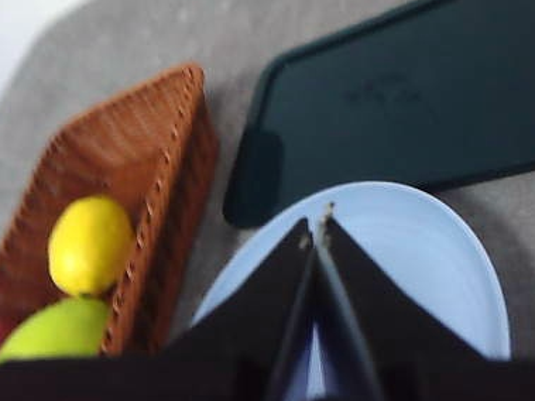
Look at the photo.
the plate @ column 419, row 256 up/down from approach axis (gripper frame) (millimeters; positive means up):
-121
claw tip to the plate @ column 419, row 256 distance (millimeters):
224
